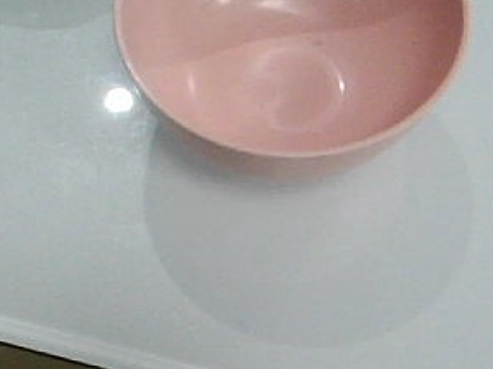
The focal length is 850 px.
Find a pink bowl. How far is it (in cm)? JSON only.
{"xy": [290, 11], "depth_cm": 38.5}
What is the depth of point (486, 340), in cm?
32.8
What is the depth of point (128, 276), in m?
0.346
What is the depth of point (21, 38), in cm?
39.7
